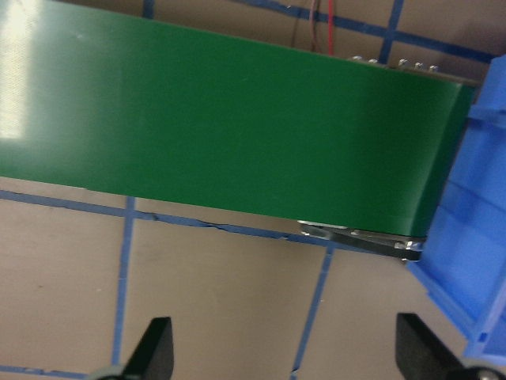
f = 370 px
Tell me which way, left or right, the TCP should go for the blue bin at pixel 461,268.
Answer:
Right.
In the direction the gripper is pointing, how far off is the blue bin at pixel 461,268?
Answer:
Roughly 213 millimeters.
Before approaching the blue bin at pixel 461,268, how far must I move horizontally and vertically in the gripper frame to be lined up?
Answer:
199 millimeters right, then 47 millimeters down.
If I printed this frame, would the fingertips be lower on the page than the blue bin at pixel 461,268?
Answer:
Yes.
